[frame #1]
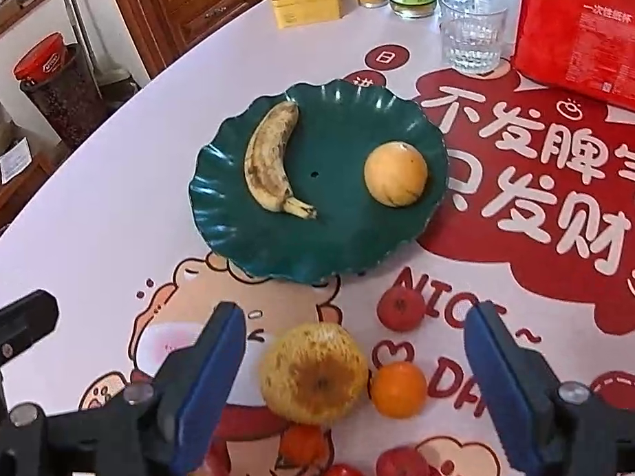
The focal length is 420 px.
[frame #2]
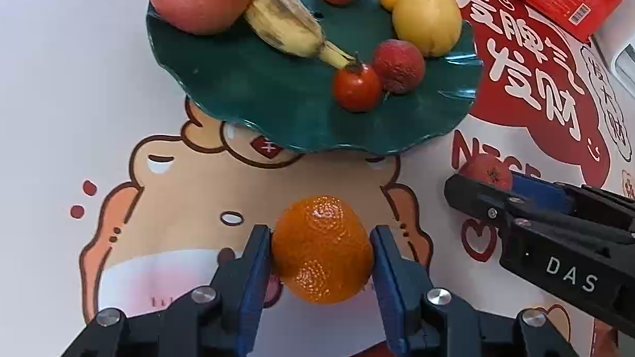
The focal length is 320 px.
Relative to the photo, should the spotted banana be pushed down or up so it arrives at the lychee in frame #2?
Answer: Down.
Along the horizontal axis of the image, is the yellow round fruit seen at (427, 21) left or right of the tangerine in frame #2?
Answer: Right.
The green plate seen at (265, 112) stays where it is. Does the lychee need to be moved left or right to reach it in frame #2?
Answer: Left.
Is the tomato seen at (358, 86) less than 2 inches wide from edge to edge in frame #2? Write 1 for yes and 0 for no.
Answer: 1
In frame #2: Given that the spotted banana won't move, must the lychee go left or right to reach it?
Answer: Left.
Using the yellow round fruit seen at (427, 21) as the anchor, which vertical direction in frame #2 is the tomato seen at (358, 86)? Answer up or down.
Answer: Down.
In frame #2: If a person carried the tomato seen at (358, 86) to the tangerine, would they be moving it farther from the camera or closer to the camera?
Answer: Closer.
